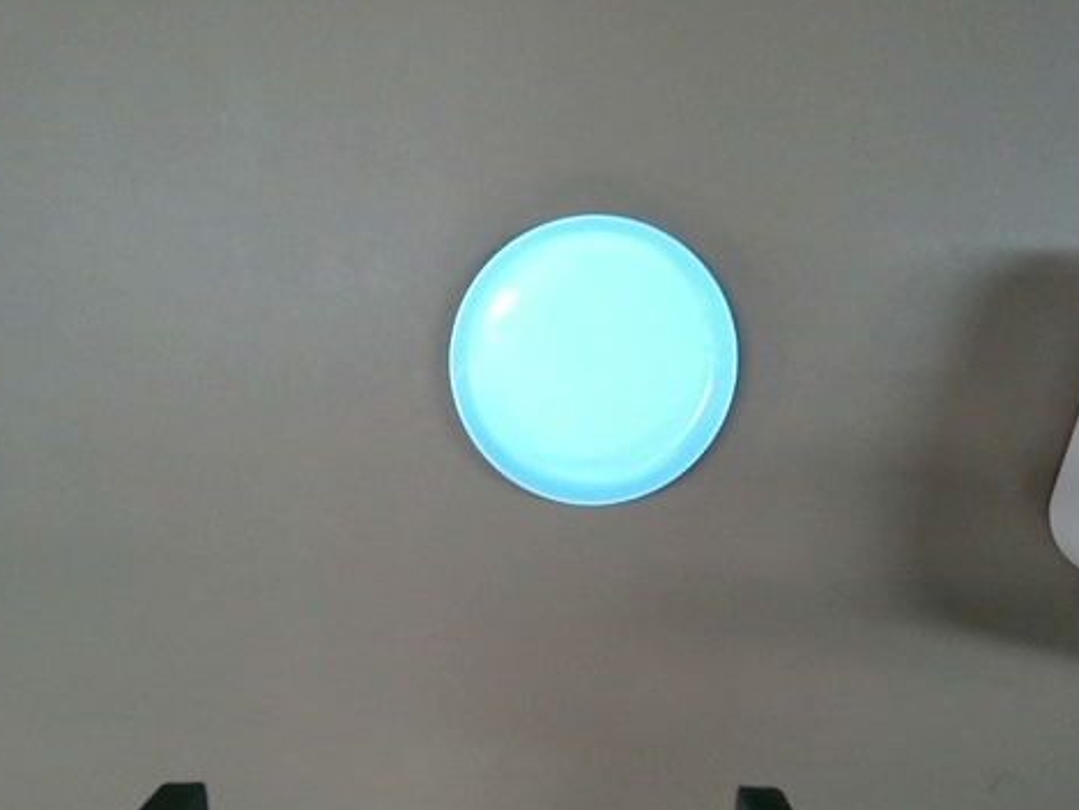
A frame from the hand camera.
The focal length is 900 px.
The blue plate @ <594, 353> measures 19cm across.
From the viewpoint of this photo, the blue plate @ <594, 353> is 59cm away.
